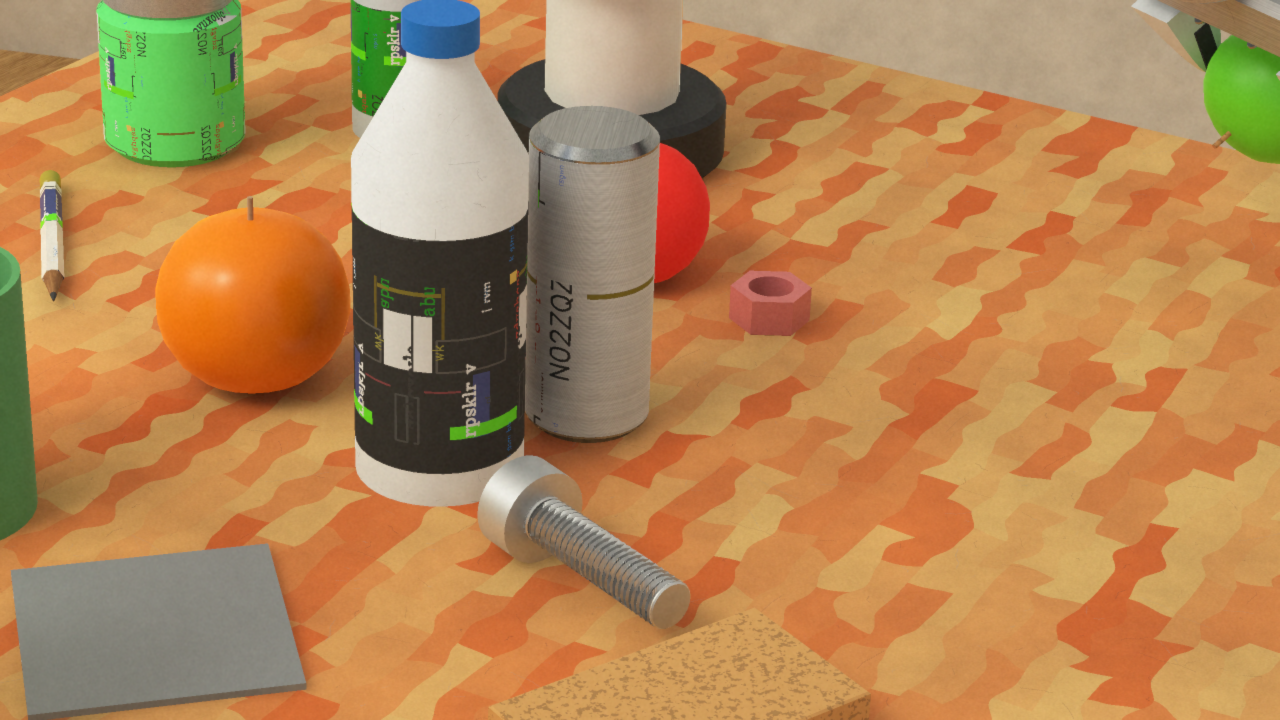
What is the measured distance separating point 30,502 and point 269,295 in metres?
0.132

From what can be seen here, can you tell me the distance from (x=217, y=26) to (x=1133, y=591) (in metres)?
0.561

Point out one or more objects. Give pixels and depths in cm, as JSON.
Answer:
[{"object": "bottle", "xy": [439, 272], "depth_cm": 107.9}, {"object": "nut", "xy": [770, 303], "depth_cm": 126.4}]

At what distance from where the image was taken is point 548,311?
3.776 feet

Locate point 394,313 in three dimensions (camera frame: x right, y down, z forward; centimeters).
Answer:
(-9.5, -1.8, 109.1)

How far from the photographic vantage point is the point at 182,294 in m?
1.167

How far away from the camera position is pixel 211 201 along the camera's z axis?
1.380 meters

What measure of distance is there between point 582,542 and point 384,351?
0.381ft

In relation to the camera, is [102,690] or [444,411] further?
[444,411]

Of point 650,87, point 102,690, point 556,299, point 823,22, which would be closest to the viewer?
point 102,690

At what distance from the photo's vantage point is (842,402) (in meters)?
1.217

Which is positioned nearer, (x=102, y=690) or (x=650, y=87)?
(x=102, y=690)

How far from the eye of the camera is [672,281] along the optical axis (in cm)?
131.8

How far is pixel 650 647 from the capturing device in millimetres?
1004

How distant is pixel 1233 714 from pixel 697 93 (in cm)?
52.8

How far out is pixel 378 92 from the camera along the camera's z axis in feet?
4.711

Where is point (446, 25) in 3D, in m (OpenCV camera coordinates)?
(-0.073, -0.126, 1.054)

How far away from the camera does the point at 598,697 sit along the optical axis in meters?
0.975
